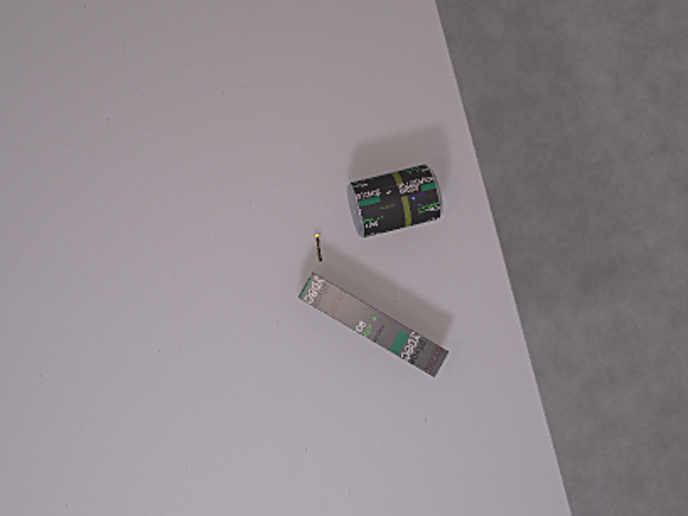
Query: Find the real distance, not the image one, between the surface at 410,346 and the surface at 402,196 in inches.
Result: 7.5
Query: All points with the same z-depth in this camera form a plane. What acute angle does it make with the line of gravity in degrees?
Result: 86
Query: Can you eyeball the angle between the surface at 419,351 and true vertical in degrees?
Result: 90
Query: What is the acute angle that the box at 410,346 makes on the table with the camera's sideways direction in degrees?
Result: 30
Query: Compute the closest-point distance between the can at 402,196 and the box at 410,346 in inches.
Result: 2.8
